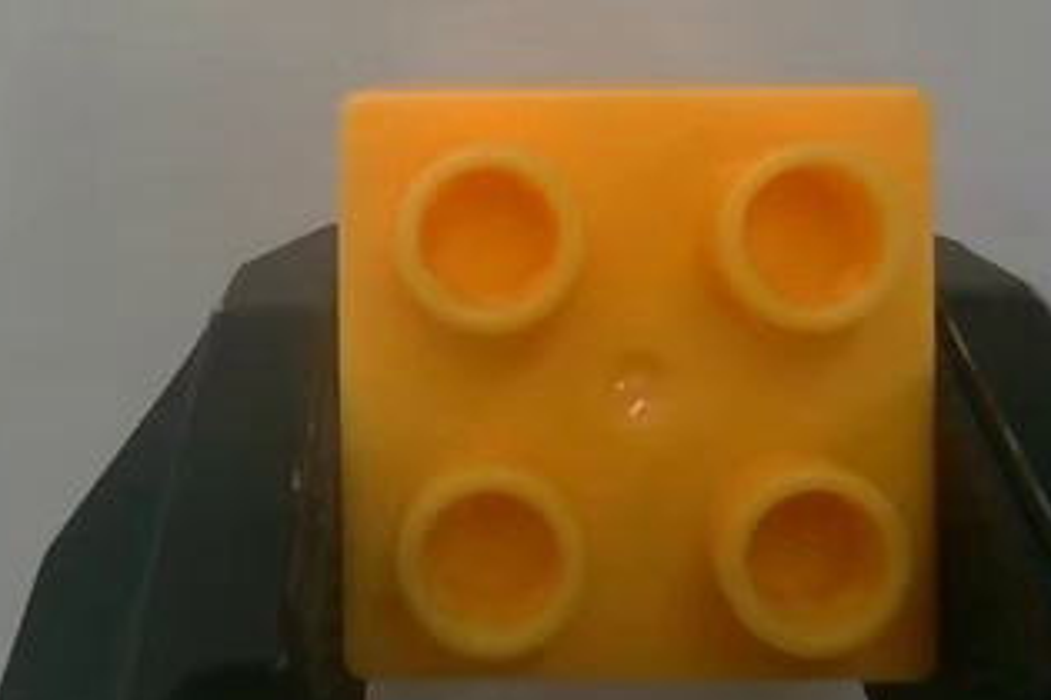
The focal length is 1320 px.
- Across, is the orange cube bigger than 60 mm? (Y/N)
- N
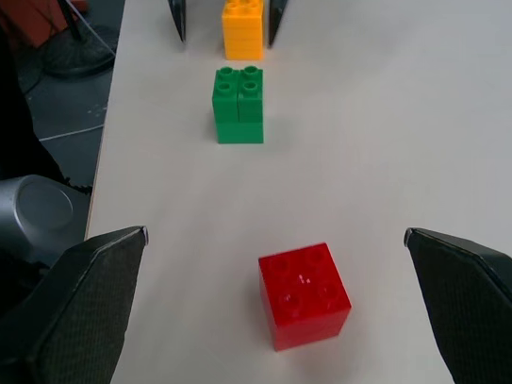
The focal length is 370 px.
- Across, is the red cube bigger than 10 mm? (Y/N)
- Y
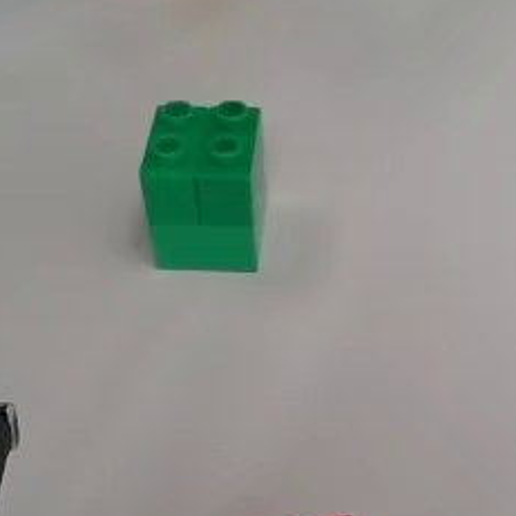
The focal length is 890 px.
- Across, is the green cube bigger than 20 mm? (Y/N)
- Y
